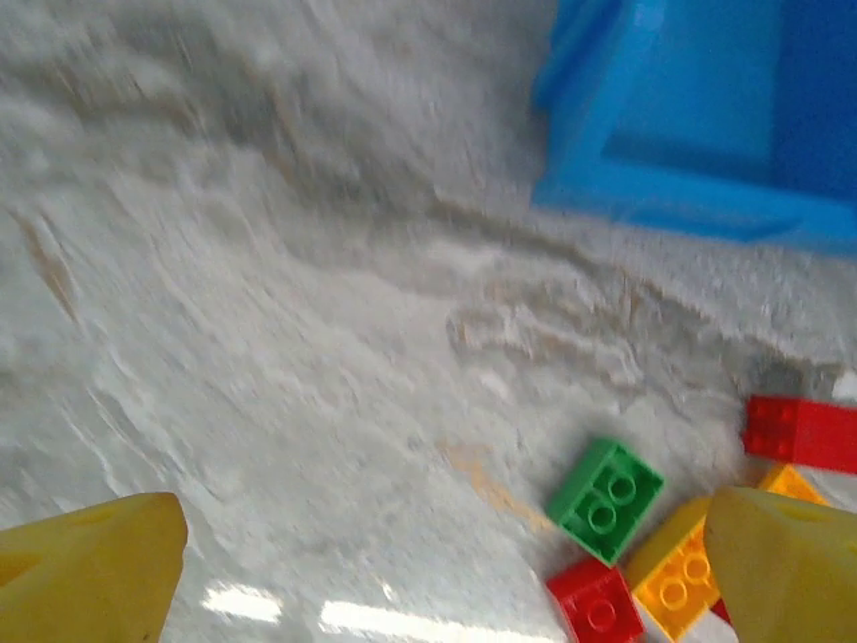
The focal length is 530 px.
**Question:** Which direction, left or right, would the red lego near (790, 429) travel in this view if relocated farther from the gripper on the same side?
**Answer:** right

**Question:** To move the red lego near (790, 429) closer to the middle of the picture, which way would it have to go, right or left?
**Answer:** left

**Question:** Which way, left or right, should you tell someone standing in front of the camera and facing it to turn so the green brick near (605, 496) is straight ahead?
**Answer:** left

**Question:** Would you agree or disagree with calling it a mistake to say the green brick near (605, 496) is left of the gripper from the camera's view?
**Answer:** agree

